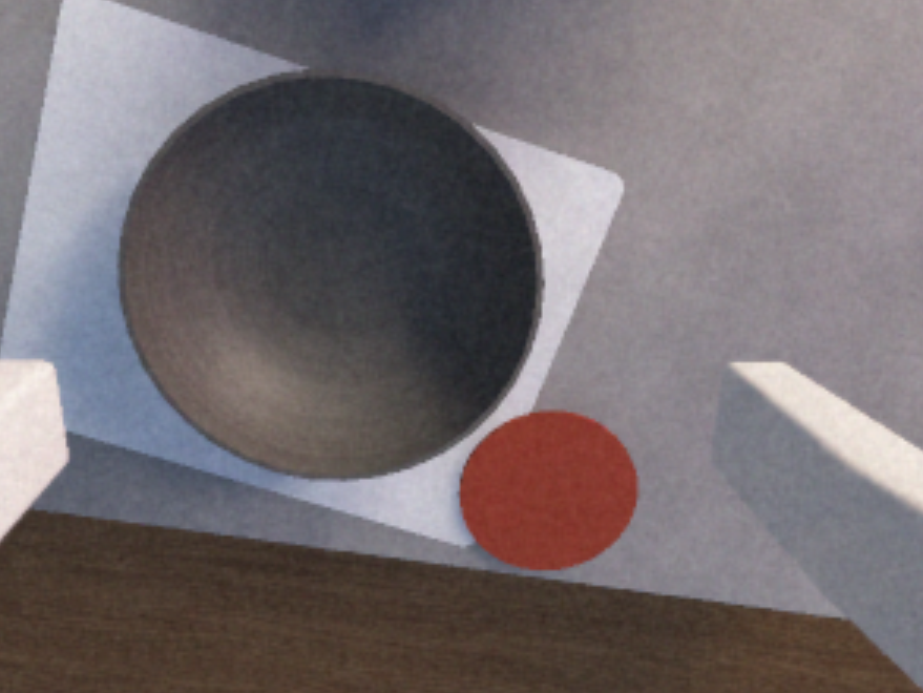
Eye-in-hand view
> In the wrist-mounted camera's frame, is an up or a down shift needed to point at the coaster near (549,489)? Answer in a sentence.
To line up on the coaster near (549,489), the camera view shows the gripper should go down.
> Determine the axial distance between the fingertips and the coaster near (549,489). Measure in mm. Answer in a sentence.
The forward offset of the coaster near (549,489) from the gripper's fingertips along the tool axis is 228 mm.
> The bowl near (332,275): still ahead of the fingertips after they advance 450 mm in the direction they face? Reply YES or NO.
NO.
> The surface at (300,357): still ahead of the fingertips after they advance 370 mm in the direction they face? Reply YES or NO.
NO.
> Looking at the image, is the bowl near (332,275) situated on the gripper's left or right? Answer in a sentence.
The bowl near (332,275) lies to the gripper's left.
